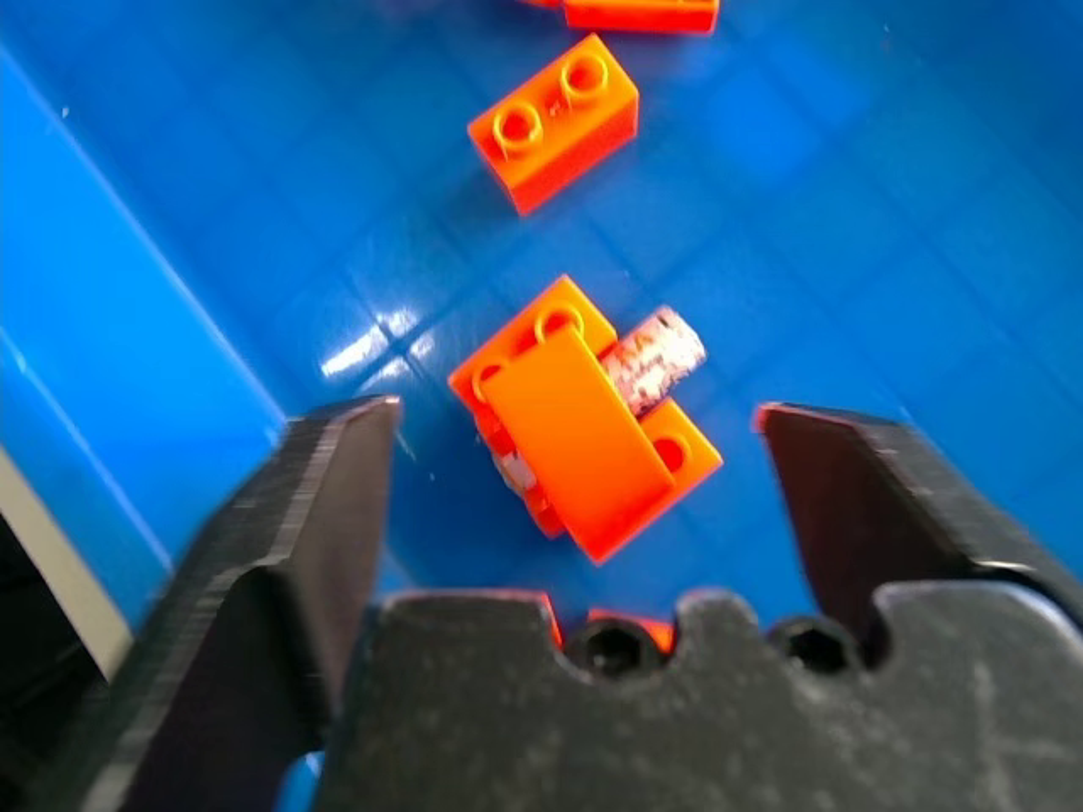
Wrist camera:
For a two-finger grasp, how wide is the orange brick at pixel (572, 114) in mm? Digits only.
21
